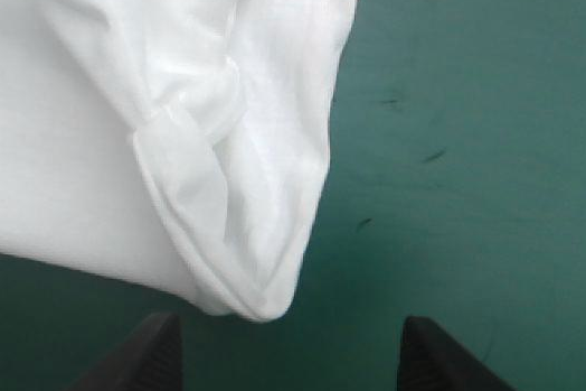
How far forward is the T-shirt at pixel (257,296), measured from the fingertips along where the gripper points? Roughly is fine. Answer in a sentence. The axial distance from the jaws to the T-shirt at pixel (257,296) is 4 cm.
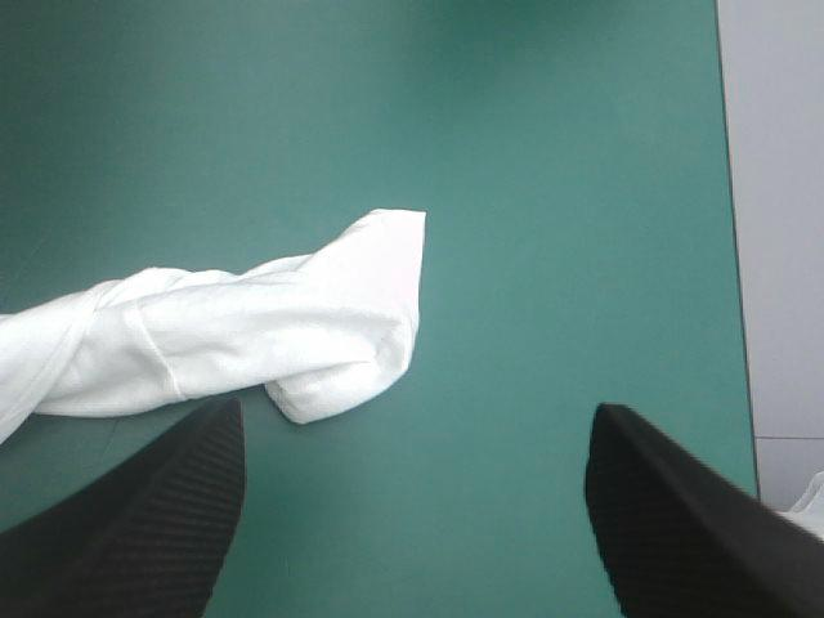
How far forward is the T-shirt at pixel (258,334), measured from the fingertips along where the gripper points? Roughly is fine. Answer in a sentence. The axial distance from the jaws to the T-shirt at pixel (258,334) is 18 cm.
